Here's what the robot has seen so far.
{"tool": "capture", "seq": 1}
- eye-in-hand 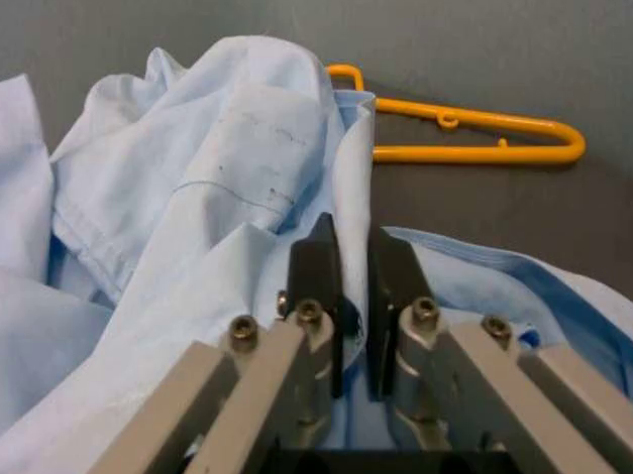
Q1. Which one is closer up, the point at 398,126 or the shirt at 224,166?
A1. Pretty sure it's the shirt at 224,166.

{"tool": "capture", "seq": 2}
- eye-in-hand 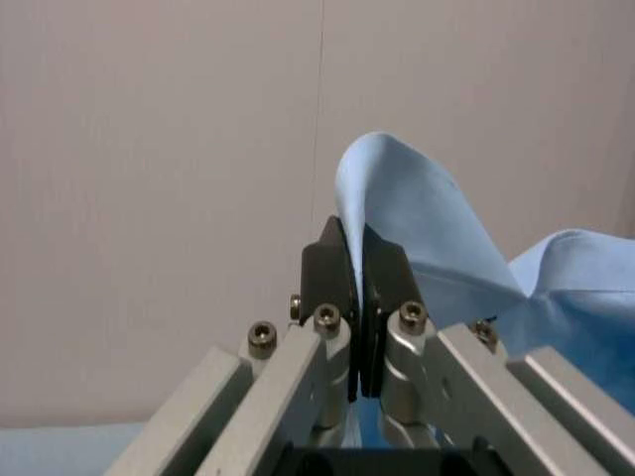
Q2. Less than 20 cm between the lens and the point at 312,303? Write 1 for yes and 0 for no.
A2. 1

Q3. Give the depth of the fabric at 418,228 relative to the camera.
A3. The depth is 14.8 cm.

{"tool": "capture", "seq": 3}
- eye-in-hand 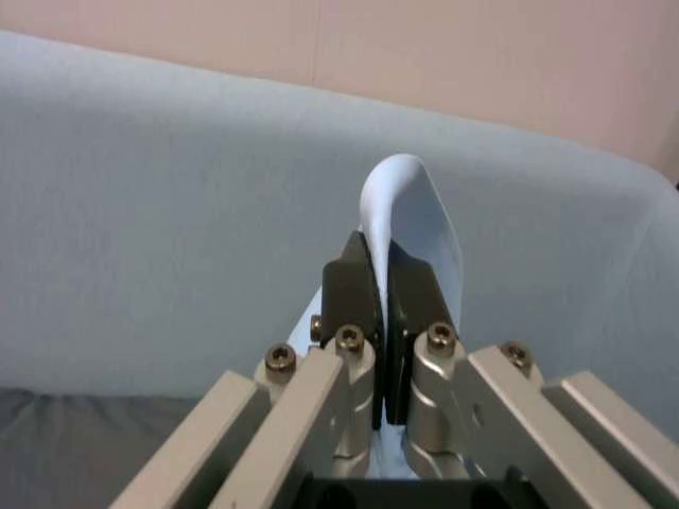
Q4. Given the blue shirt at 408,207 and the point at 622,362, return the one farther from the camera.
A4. the point at 622,362

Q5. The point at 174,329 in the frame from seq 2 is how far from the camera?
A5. I'd estimate 59.7 cm.

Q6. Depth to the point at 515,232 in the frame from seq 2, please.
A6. Depth: 68.9 cm.

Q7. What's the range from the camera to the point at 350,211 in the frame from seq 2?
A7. 12.2 cm, roughly.

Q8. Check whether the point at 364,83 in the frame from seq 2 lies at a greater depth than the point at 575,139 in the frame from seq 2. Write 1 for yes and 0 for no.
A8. 0

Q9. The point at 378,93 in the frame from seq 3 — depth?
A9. That's 56.7 cm.

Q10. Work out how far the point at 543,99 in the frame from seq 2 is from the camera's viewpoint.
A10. 64.3 cm or so.

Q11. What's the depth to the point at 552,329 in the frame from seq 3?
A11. 65.1 cm or so.

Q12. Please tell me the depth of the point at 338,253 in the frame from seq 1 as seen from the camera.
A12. Maybe 12.0 cm.

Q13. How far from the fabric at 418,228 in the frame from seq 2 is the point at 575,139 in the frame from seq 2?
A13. Straight line: 73.9 cm.

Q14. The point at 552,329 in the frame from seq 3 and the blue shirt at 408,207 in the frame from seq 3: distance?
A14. 64.7 cm

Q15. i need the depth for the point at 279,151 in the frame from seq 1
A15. 17.2 cm from the camera.

